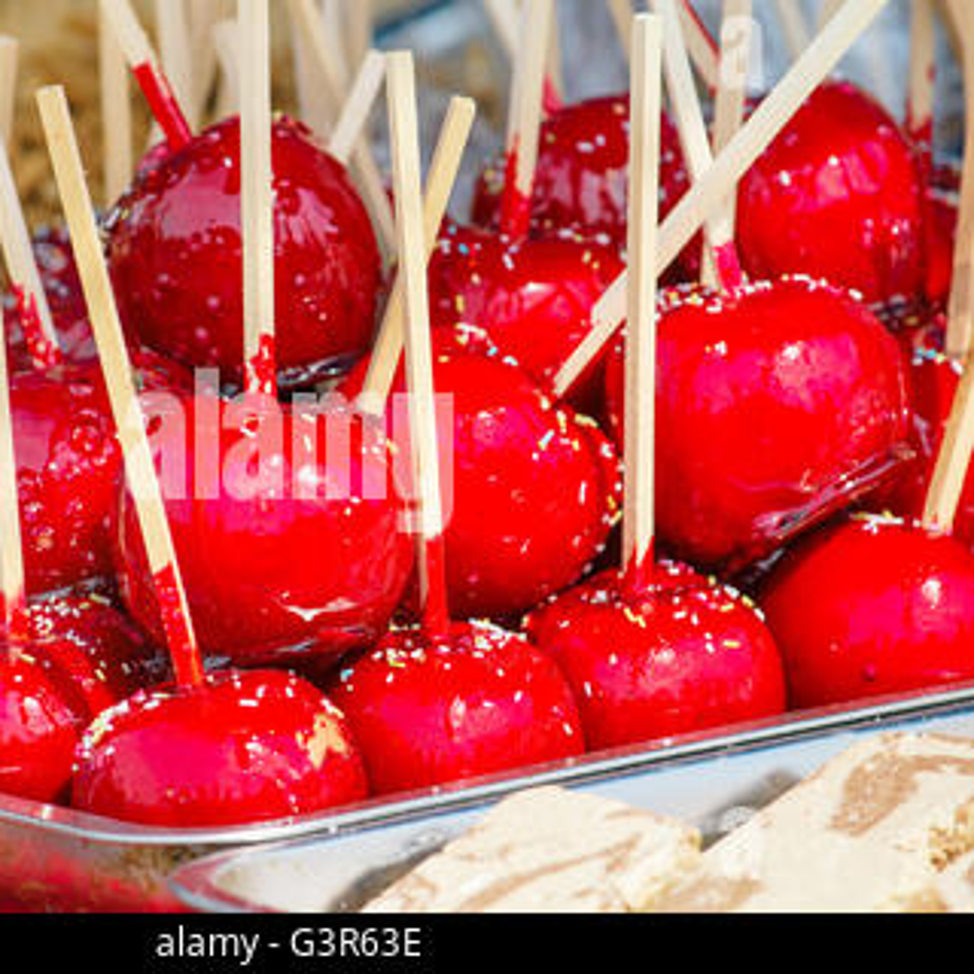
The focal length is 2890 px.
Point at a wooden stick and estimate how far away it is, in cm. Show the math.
Location: (120, 388)
Opposite edges: (47, 89), (193, 686)
Span in pixels = √((193 − 47)² + (686 − 89)²) = 615 px
Real span ≈ 14.5 cm
Depth = focal length × real span ÷ span in pixels = 2890 × 14.5 ÷ 615 = 68.1 cm
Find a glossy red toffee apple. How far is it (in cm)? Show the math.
Location: (771, 415)
Opposite edges: (680, 555), (847, 296)
Span in pixels = √((847 − 680)² + (555 − 296)²) = 308 px
Real span ≈ 8.0 cm
Depth = focal length × real span ÷ span in pixels = 2890 × 8.0 ÷ 308 = 75.1 cm
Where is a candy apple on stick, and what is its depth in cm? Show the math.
Location: (193, 710)
Opposite edges: (41, 95), (241, 820)
Span in pixels = √((241 − 41)² + (820 − 95)²) = 752 px
Real span ≈ 17.8 cm
Depth = focal length × real span ÷ span in pixels = 2890 × 17.8 ÷ 752 = 68.4 cm
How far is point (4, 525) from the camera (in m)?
0.721
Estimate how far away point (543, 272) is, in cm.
80.2
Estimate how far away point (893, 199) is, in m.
0.821
